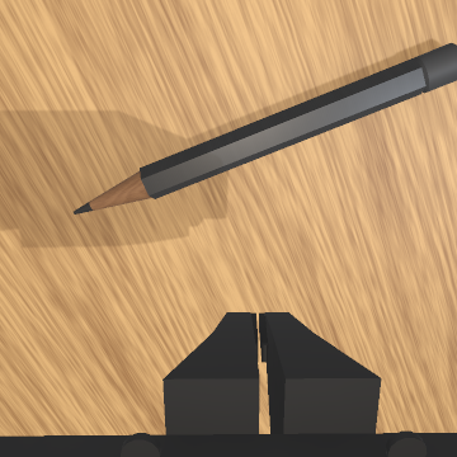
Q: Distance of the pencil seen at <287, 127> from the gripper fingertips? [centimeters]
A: approximately 5.7 cm
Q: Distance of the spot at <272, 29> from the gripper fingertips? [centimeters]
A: approximately 8.4 cm
